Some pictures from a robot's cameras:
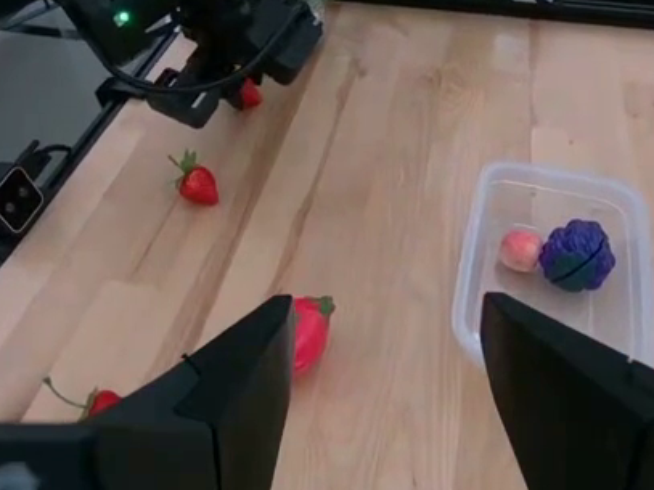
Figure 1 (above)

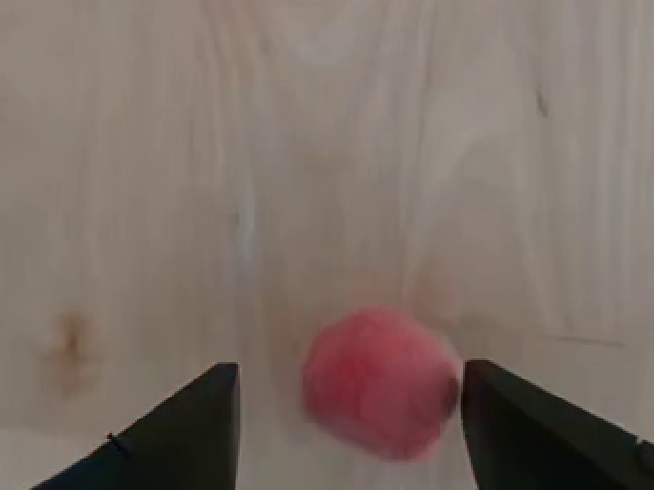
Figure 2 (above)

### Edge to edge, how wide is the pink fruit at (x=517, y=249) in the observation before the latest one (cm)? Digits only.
2.9

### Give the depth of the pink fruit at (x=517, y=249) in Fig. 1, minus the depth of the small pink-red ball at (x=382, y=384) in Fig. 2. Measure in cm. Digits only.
26.8

